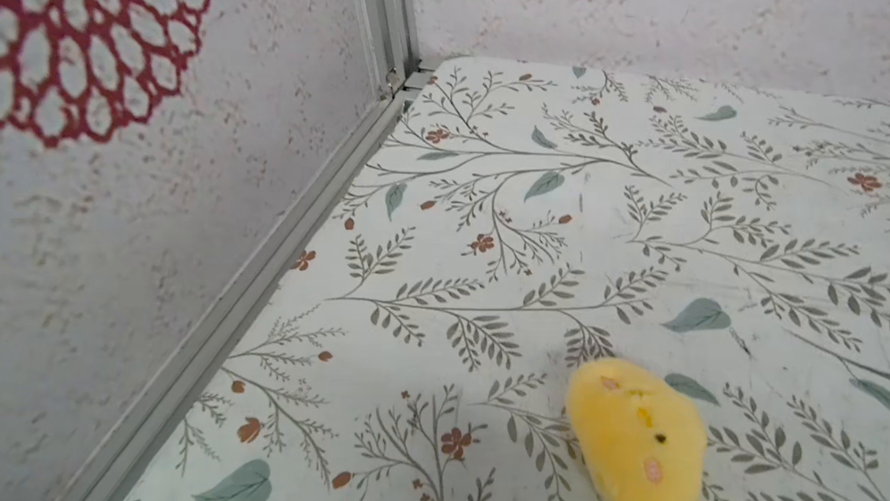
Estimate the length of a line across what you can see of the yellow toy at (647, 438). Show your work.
True size ≈ 4.7 cm
Edges: (585, 462), (700, 419)
Apparent size = √((700 − 585)² + (462 − 419)²) = 123 px
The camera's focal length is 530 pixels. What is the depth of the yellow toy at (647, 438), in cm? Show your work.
Depth = focal length × true size / apparent size = 530 × 4.7 / 123 = 20.3 cm
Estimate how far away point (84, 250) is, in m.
0.273
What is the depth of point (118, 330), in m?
0.300
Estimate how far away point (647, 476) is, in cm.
18.9
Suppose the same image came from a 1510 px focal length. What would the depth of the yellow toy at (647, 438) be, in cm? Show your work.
Depth = focal length × true size / apparent size = 1510 × 4.7 / 123 = 57.7 cm
